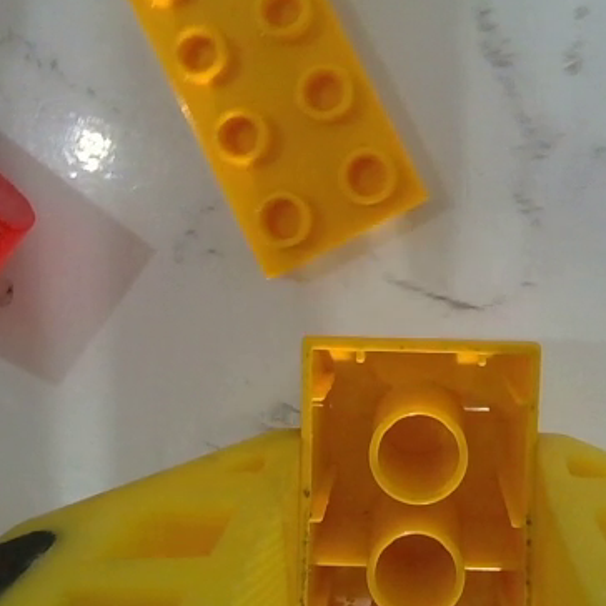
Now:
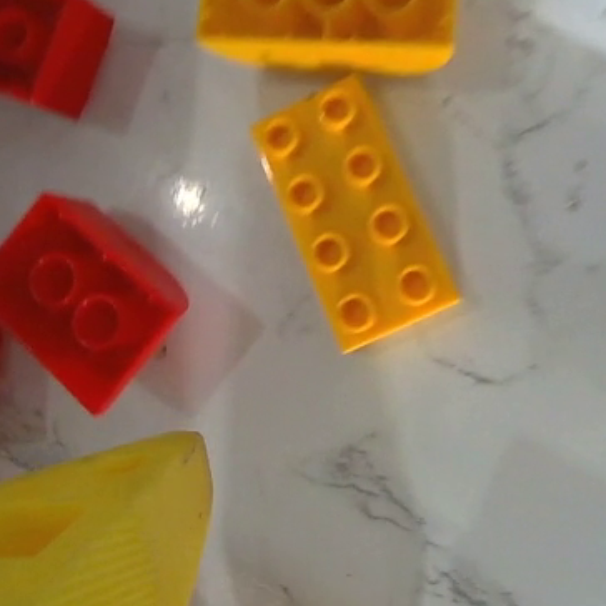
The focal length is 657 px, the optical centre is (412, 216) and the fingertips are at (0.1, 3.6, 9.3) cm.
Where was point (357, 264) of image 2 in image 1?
[282, 151]
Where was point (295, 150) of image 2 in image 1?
out of view
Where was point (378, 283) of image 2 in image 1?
[313, 176]
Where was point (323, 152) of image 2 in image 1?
out of view
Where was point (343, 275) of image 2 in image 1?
[262, 168]
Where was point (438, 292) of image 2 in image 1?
[398, 184]
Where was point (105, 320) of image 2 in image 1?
out of view
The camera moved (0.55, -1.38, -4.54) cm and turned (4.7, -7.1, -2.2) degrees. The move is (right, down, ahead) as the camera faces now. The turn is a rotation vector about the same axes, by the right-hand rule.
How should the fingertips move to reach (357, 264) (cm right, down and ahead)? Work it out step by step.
Same point in image 1: (282, 151)
Lens distortion: small
Without the rotation = (282, 151) rotated by (-4.7, 7.1, 2.2) degrees = (367, 202)
Disparity in y = 202 - 264 = -62 px
Pixels from centre = 202 - 216 = -14 px
Depth = (focal length * move down - pixels from centre * move ahead) / disparity = (657 * (-1.38) - (-14) * (-4.54)) / (-62) = (-906.66 - 63.56) / (-62) = -970.22 / (-62) = 15.6 cm
Right of the camera = (x - centre x) * depth / focal length = (357 - 412) * 15.6 / 657 = -1.3 cm
Down from the camera = (y - centre y) * depth / focal length = (264 - 216) * 15.6 / 657 = 1.1 cm
From the fingertips = (right, down, depth) - fingertips = (-1.3, 1.1, 15.6) - (0.1, 3.6, 9.3) = (-1.4, -2.5, 6.3) cm
Between the fingers? no
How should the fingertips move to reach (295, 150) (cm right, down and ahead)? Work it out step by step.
Same point in image 1: out of view, so can't triangulate
Depth by eye: about 16.5 cm
Right of the camera = (x - centre x) * depth / focal length = (295 - 412) * 16.5 / 657 = -2.9 cm
Down from the camera = (y - centre y) * depth / focal length = (150 - 216) * 16.5 / 657 = -1.7 cm
From the fingertips = (right, down, depth) - fingertips = (-2.9, -1.7, 16.5) - (0.1, 3.6, 9.3) = (-3.0, -5.3, 7.2) cm
Between the fingers? no
